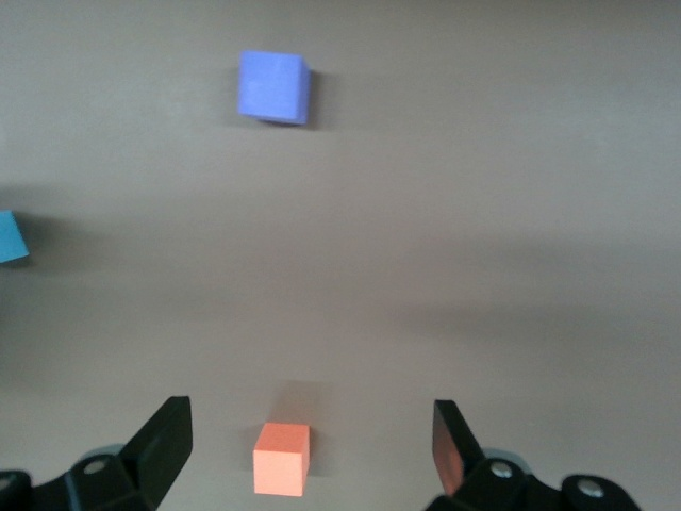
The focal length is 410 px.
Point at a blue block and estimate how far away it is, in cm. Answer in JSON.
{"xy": [272, 79], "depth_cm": 40.5}
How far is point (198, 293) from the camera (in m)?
0.523
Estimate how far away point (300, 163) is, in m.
0.479
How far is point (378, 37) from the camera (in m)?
0.443
